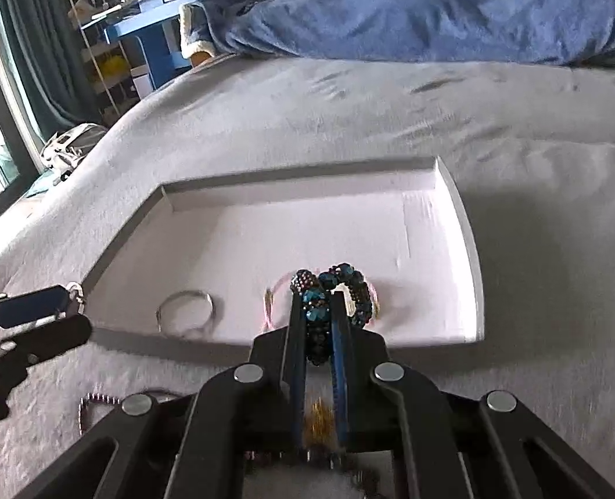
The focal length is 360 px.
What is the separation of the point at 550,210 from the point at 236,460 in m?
0.323

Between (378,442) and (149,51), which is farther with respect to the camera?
(149,51)

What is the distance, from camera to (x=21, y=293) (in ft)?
1.078

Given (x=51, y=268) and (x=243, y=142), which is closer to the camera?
(x=51, y=268)

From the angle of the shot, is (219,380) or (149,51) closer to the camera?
(219,380)

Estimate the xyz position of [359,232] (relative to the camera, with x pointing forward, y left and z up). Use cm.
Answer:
(29.7, -4.3, 1.4)

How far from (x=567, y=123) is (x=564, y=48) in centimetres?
40.8

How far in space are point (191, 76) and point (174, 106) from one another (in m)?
0.169

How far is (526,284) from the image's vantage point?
0.222m

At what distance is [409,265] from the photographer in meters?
0.259

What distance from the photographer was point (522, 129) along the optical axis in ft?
1.291

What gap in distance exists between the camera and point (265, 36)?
88.8 cm

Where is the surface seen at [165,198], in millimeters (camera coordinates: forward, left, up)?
(372, 158, 55)

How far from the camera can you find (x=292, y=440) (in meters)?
0.070

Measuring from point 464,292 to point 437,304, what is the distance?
0.020 meters

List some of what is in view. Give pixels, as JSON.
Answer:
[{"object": "blue beaded bracelet", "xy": [316, 306]}]

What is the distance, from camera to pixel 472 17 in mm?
688

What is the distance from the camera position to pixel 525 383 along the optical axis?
0.170m
